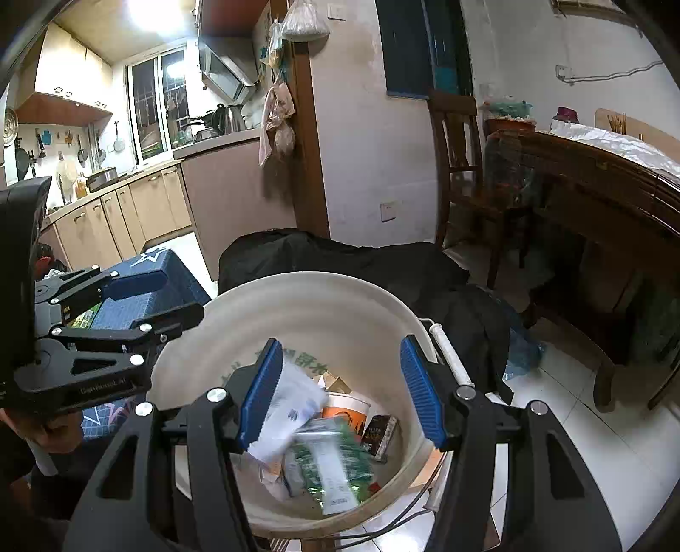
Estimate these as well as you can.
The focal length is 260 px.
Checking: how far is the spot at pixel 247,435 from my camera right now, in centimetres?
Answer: 6.6 centimetres.
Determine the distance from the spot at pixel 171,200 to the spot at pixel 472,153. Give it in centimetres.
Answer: 261.5 centimetres.
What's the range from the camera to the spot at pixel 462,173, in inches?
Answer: 48.7 inches.
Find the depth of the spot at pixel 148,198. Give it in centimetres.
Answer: 199.0 centimetres.
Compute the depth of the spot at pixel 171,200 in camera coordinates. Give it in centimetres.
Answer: 212.1 centimetres.
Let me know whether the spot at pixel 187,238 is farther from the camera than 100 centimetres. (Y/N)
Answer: Y.
